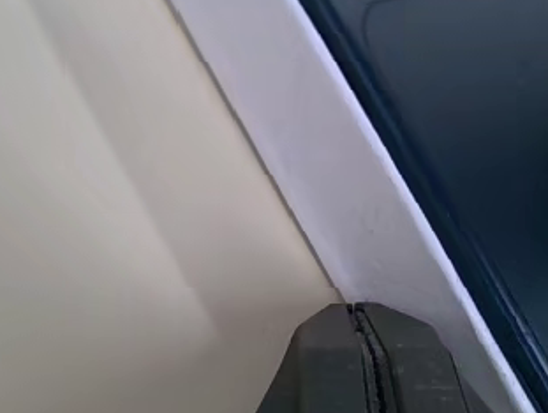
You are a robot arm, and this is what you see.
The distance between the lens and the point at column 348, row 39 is 99 millimeters.
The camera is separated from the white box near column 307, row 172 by 102 millimeters.
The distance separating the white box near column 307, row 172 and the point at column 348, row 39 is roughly 19 millimeters.
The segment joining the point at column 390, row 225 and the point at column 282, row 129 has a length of 22 millimeters.
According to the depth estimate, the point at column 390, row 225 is 94 millimeters from the camera.
